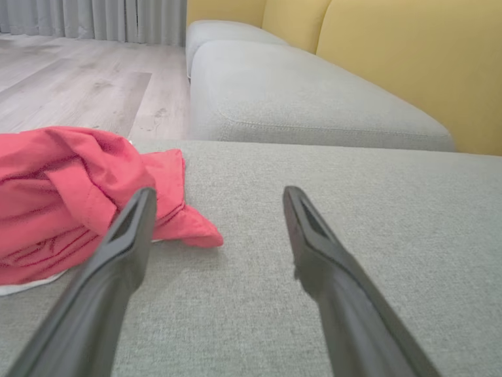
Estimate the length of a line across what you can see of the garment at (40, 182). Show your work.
True span ≈ 9.2 cm
Edges: (28, 130), (62, 274)
Span in pixels = sqrt((62 - 28)^2 + (274 - 130)^2) = 148 px
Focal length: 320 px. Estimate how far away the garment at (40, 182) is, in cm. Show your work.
Distance = focal length * true span / span in pixels = 320 * 9.2 / 148 = 19.9 cm
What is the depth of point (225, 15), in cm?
270.2
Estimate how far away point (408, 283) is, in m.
0.22
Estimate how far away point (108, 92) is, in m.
1.80
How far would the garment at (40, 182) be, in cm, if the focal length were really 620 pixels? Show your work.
Distance = focal length * true span / span in pixels = 620 * 9.2 / 148 = 38.5 cm
